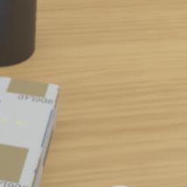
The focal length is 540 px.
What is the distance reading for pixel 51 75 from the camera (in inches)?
18.87

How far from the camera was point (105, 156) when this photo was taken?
0.408 meters

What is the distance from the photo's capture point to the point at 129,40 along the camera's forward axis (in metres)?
0.535

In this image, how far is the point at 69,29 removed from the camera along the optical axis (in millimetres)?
542
